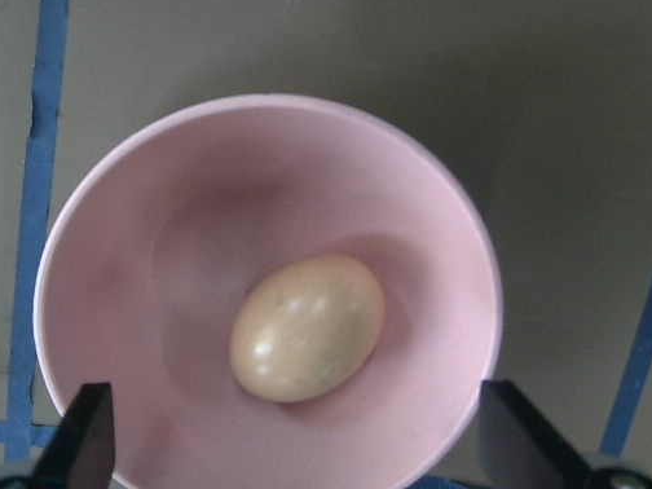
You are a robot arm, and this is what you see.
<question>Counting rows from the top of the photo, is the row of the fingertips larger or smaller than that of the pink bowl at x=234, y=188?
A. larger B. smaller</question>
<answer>A</answer>
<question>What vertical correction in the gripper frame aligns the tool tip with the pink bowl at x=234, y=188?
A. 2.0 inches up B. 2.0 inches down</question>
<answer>A</answer>
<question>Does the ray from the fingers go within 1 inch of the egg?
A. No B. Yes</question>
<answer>B</answer>
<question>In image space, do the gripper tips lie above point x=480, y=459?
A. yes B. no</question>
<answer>A</answer>
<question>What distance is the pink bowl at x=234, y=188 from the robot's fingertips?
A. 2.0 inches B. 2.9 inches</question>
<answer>B</answer>
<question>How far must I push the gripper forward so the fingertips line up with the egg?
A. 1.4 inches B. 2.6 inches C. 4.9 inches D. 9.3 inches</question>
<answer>A</answer>
